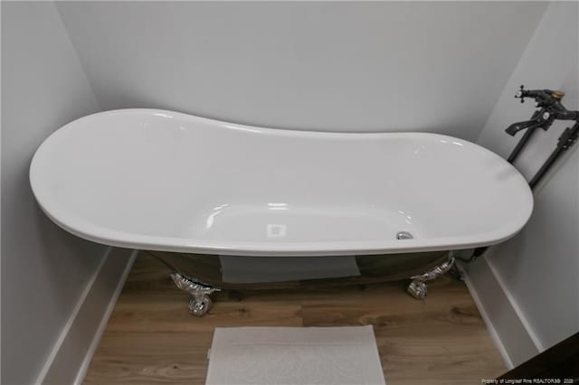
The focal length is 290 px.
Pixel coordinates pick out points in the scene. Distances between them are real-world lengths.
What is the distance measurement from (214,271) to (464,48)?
3.68 feet

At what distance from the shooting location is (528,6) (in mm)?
936

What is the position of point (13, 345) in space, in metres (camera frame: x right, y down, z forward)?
(-0.70, 0.39, 0.74)

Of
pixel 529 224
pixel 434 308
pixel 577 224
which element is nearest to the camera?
pixel 577 224

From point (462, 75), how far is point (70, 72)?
4.51ft

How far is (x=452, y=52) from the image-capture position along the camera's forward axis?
1028 millimetres

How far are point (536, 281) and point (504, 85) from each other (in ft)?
2.35

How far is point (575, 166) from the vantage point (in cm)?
85

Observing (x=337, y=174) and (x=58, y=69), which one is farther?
(x=337, y=174)

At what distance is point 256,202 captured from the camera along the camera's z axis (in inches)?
50.2

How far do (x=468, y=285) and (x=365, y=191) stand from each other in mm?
580

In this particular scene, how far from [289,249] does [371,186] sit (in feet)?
2.28

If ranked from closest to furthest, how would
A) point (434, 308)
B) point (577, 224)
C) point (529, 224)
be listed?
point (577, 224) → point (529, 224) → point (434, 308)

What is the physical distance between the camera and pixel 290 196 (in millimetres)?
1286

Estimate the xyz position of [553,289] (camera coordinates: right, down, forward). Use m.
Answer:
(0.81, 0.30, 0.90)

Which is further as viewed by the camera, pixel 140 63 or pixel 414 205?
pixel 414 205

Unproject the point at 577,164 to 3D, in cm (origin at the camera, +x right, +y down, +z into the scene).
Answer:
(83, -8, 84)

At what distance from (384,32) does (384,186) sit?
60 cm

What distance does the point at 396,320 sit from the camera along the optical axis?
1.12 metres

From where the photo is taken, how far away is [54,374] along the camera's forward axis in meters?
0.85

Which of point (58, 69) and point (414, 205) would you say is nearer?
point (58, 69)

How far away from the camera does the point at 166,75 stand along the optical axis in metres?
1.05

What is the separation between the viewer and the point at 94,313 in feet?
3.38
